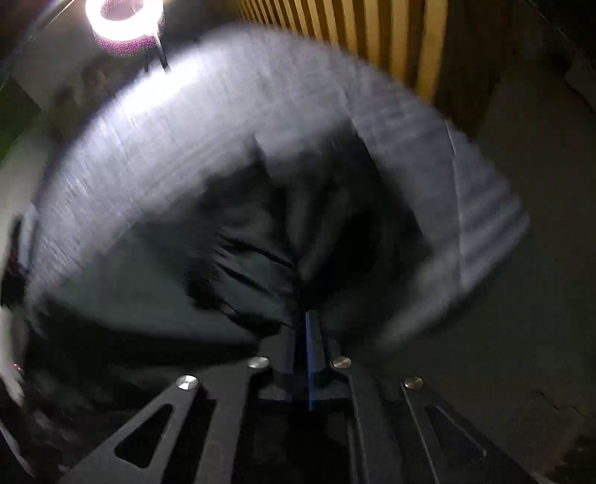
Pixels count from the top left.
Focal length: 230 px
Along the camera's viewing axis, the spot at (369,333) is 14.8 cm out.
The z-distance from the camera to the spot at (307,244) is 16.9 cm.
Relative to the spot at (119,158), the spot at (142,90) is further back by 9.1 cm.
